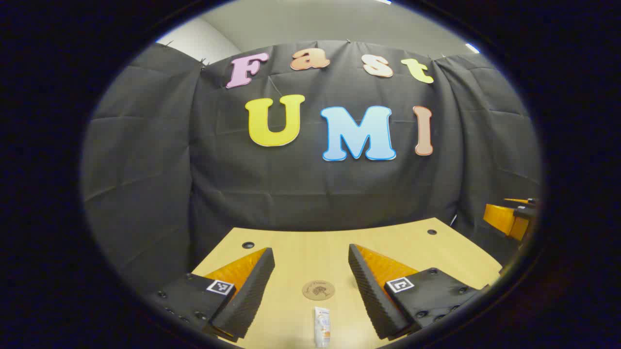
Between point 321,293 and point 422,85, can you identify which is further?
point 422,85

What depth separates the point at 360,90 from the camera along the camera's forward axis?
69.6 cm

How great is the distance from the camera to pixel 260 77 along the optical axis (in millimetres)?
737

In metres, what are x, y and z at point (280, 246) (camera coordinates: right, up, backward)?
(-0.115, -0.308, -0.542)

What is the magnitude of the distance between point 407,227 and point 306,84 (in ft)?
3.308

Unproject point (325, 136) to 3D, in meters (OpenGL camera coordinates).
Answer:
(0.080, 0.228, -0.756)

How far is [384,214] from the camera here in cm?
73.7

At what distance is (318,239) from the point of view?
59.5 cm

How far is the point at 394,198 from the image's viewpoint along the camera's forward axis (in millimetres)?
717

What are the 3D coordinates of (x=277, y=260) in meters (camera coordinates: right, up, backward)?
(-0.110, -0.325, -0.452)

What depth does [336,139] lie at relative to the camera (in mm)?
732

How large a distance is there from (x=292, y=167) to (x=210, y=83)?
96.8cm

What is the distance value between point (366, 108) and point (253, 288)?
861 mm

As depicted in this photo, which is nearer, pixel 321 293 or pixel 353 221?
pixel 321 293

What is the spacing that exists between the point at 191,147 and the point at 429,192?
147.1cm

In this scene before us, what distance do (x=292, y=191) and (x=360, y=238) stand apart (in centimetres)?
42.8

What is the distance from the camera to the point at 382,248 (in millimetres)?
493

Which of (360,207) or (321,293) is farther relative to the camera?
(360,207)

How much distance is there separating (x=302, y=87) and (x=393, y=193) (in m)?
0.801

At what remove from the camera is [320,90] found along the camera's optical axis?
0.713 meters

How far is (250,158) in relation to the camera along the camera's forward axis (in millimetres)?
798
